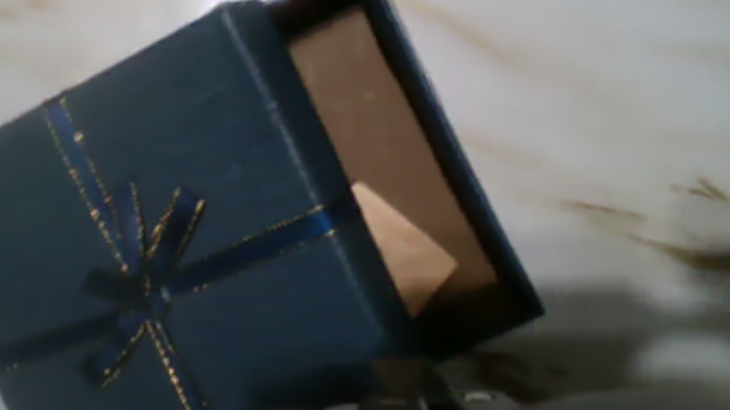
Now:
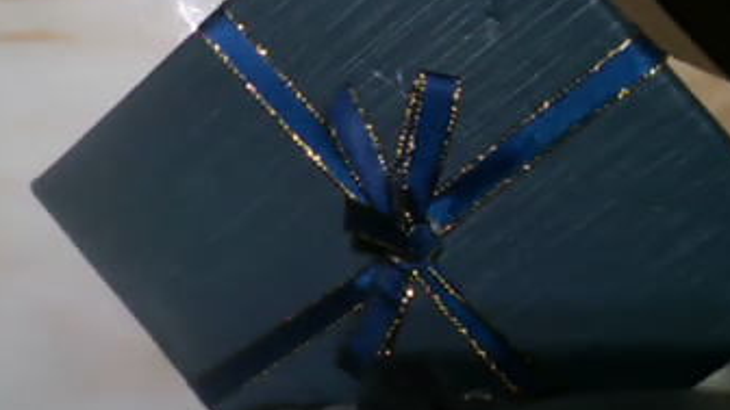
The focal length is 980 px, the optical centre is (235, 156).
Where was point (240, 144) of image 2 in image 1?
[49, 196]
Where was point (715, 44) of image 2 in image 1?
[460, 195]
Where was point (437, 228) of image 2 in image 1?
[166, 297]
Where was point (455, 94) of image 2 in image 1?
[197, 208]
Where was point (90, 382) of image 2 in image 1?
out of view
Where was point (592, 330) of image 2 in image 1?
[251, 396]
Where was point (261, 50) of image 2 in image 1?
[79, 136]
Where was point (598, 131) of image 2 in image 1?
[286, 263]
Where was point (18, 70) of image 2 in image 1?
out of view
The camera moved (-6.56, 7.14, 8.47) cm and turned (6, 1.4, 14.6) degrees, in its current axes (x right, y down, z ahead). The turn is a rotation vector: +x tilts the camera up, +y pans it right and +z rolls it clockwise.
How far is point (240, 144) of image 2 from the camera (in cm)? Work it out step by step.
In image 1: (49, 196)
Lens distortion: small
Without the rotation = (49, 196) rotated by (-6, -1.4, -14.6) degrees = (51, 349)
Parallax in y = 349 - 144 = 205 px
Pixels from centre = 349 - 156 = 193 px
Depth = (focal length × move down - pixels from centre × move ahead) / parallax = (980 × 7.14 - 193 × 8.47) / 205 = (6997.2 - 1634.71) / 205 = 5362.49 / 205 = 26.2 cm
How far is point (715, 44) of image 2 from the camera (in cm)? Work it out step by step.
In image 1: (460, 195)
Lens distortion: small
Without the rotation = (460, 195) rotated by (-6, -1.4, -14.6) degrees = (452, 242)
Parallax in x = 452 - 715 = -263 px
Pixels from centre = 452 - 235 = 217 px
Depth = (focal length × move right - pixels from centre × move ahead) / parallax = (980 × (-6.56) - 217 × 8.47) / (-263) = (-6428.8 - 1837.99) / (-263) = -8266.79 / (-263) = 31.4 cm
